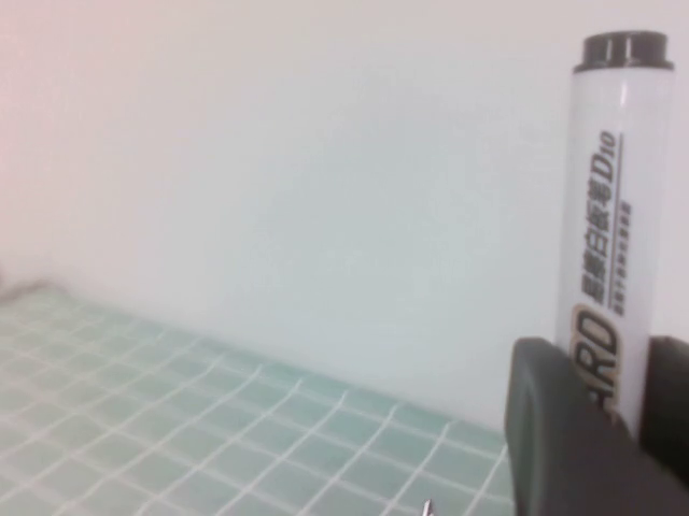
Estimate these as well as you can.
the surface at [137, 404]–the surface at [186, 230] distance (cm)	17.9
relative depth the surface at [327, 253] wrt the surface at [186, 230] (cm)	-9.8
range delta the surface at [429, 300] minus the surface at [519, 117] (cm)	8.6
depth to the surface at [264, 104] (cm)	54.9
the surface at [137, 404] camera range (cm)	58.1
